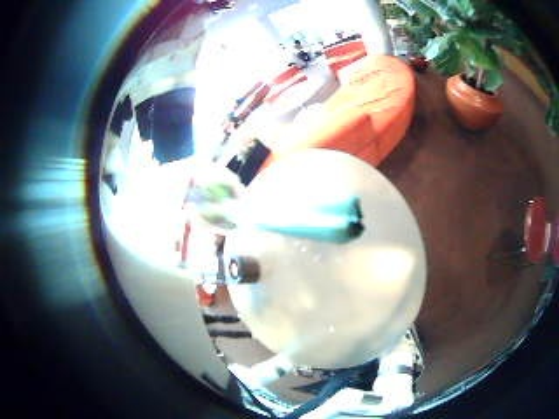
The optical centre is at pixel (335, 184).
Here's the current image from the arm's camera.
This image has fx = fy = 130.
Q: Estimate depth: the spot at pixel (261,107). Use a full sentence.
A: The distance from the camera to the spot at pixel (261,107) is 147 inches.
Q: Estimate, in the real 3D scene, the distance from the spot at pixel (432,151) to the spot at pixel (257,144). Use a full sentence.
A: Measured point to point, the spot at pixel (432,151) and the spot at pixel (257,144) are 60 inches apart.
Q: Not the pixel distance, the real one: how far is the spot at pixel (261,107) from the spot at pixel (411,81)? Use a full sentence.
A: A straight line from the spot at pixel (261,107) to the spot at pixel (411,81) would be 181 inches long.
Q: How far back from the lens is the spot at pixel (411,81)? Use a full sentence.
A: The estimated depth of the spot at pixel (411,81) from the camera is 41 inches.
